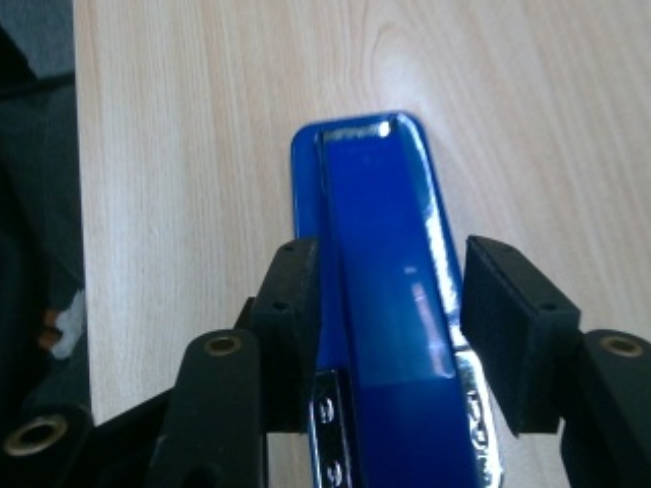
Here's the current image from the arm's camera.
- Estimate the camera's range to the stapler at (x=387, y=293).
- From the lens, the stapler at (x=387, y=293) is about 0.135 meters away.
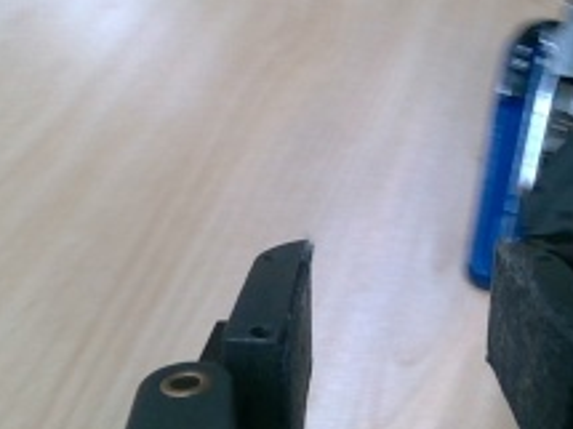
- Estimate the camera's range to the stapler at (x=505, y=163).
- From the lens, the stapler at (x=505, y=163) is about 0.240 meters away.
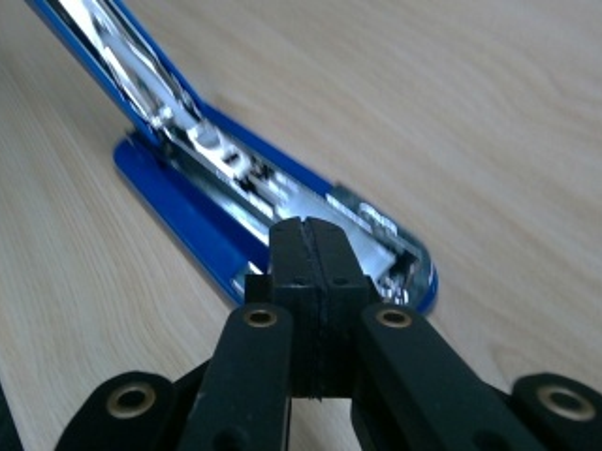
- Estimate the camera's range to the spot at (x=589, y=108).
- From the lens, the spot at (x=589, y=108) is about 0.187 meters away.
